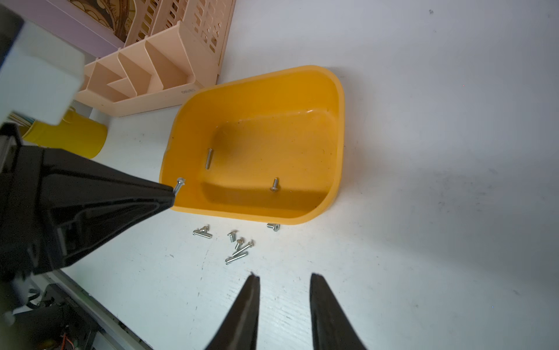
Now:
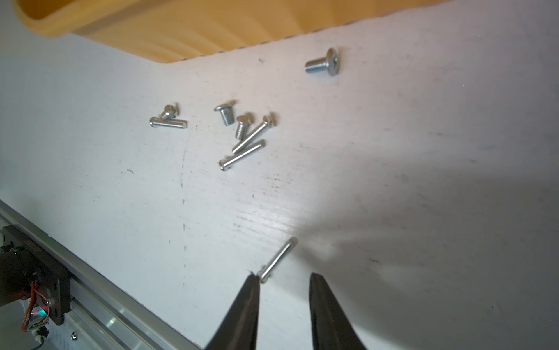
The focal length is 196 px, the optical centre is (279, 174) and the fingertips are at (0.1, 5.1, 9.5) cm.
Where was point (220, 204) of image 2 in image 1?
[222, 282]
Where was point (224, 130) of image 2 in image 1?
[230, 244]
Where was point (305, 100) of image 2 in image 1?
[266, 238]
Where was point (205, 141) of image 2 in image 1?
[219, 247]
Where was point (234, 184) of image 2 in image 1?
[230, 272]
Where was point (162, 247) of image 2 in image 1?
[181, 307]
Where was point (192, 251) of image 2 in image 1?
[200, 310]
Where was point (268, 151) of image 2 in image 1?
[248, 257]
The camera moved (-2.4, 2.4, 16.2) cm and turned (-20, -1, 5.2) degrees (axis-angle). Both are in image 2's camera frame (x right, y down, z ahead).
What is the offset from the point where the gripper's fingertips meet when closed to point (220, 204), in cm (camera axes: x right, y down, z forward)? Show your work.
Match in image 1: (222, 282)
Lens distortion: small, but non-square pixels can throw off triangulation
Depth by eye ≈ 13.8 cm
Right of the camera = (x - centre x) · depth / focal length = (220 - 279) · 13.8 / 196 = -4.2 cm
Down from the camera = (y - centre y) · depth / focal length = (204 - 174) · 13.8 / 196 = 2.1 cm
Offset = (right, down, depth) - fingertips = (-4.2, 2.1, 13.8) - (0.1, 5.1, 9.5) = (-4.3, -3.0, 4.3) cm
Would closing now pinch that exact spot? no
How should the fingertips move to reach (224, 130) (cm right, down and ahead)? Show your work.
Match in image 1: (230, 244)
Lens distortion: small, but non-square pixels can throw off triangulation
Depth by eye ≈ 13.1 cm
Right of the camera ≈ -3.7 cm
Down from the camera ≈ -2.7 cm
Offset = (right, down, depth) - fingertips = (-3.7, -2.7, 13.1) - (0.1, 5.1, 9.5) = (-3.8, -7.8, 3.6) cm
Would closing now pinch that exact spot? no
